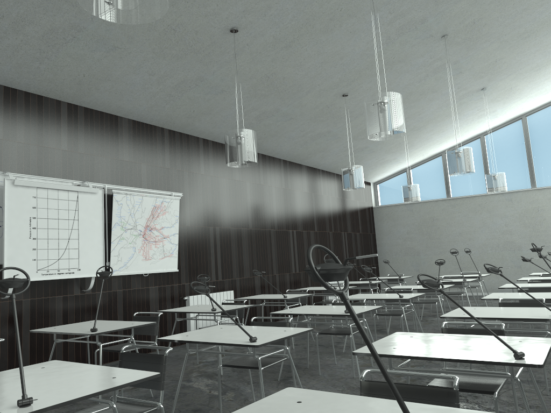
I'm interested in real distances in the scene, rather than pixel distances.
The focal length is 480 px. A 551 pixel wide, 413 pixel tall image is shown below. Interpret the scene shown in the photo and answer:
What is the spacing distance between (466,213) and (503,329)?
33.0 feet

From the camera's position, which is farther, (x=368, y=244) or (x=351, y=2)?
(x=368, y=244)

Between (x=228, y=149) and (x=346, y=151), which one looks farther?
(x=346, y=151)

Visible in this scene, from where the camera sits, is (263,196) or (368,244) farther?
(368,244)

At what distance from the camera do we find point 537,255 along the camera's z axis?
37.3 ft

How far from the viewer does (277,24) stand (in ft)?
19.0

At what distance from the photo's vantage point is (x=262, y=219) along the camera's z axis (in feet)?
29.9

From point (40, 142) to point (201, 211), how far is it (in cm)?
276

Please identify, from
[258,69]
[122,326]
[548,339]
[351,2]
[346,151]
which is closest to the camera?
[548,339]

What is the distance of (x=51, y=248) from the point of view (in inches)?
208

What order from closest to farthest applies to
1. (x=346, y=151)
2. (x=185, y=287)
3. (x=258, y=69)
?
(x=258, y=69), (x=185, y=287), (x=346, y=151)

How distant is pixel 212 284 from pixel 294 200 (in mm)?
3144

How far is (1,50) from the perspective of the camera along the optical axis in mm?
4834

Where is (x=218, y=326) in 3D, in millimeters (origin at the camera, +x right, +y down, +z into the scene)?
(-465, 981, 3911)

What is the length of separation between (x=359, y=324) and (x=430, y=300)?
6756 millimetres

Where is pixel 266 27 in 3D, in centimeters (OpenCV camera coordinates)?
(-11, -217, 576)

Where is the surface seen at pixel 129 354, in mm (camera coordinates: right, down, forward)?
(-871, 881, 2846)

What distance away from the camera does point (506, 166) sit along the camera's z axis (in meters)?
12.1

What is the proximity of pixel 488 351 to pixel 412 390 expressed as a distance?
79 centimetres

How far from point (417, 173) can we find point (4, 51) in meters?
10.9

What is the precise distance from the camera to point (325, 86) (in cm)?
758

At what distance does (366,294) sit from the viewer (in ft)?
20.5

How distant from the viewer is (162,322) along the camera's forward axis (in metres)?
6.77
